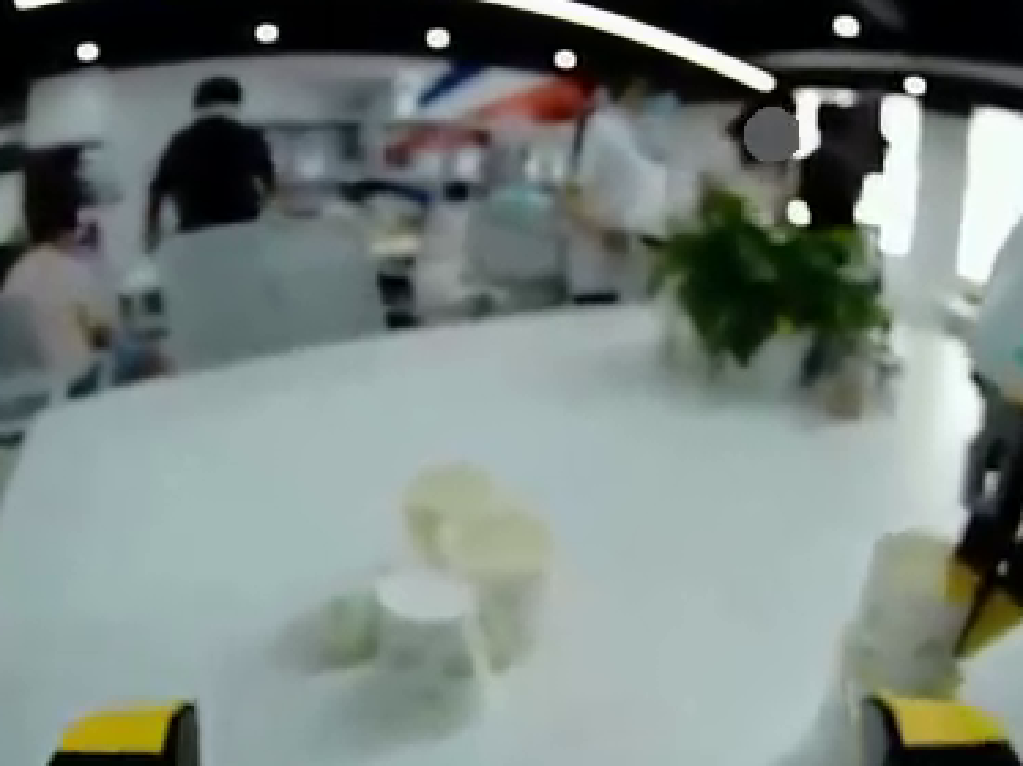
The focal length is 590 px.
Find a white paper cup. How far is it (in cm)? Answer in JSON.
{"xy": [501, 551], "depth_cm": 34.1}
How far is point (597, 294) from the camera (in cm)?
163.6
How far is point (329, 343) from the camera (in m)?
1.115
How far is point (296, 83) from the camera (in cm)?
394.3
